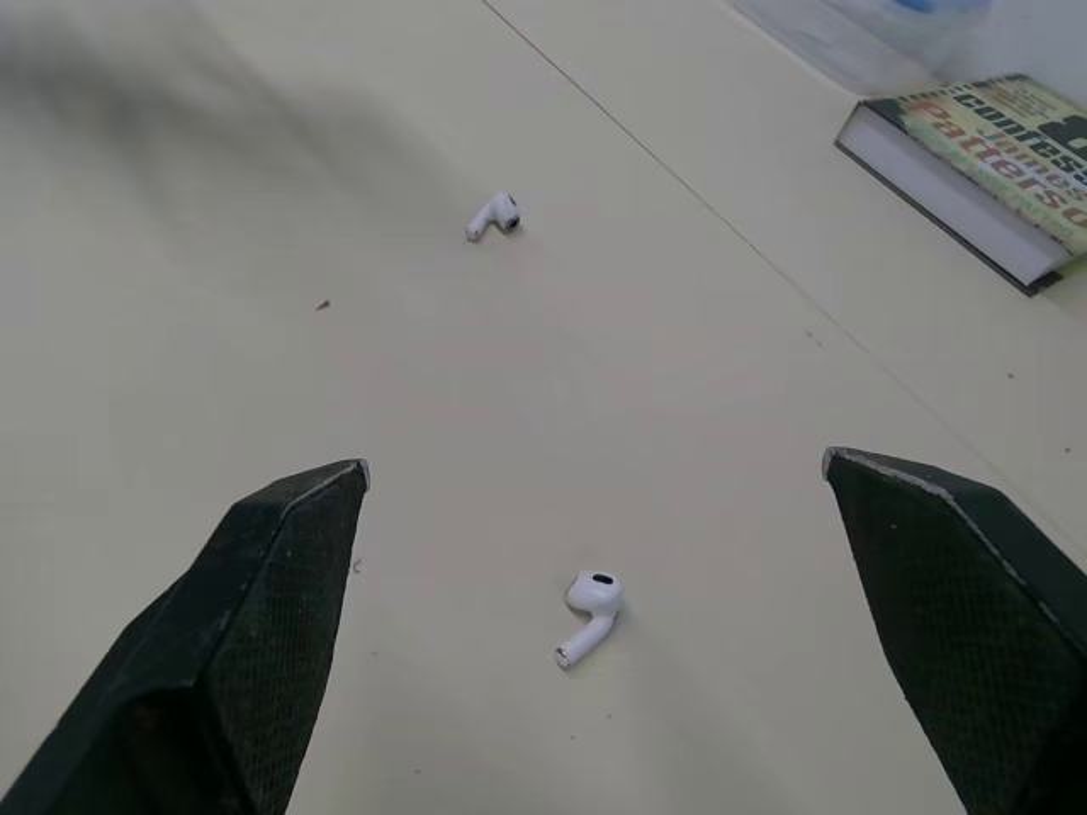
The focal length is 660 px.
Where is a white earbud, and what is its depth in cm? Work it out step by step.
Pixel: (595, 593)
Edges: (584, 656), (599, 572)
Size in pixels = √((599 − 584)² + (656 − 572)²) = 85 px
Real size ≈ 2.6 cm
Depth = focal length × real size / size in pixels = 660 × 2.6 / 85 = 20.2 cm
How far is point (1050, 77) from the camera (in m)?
0.528
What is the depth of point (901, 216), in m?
0.416
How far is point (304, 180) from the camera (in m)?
0.301
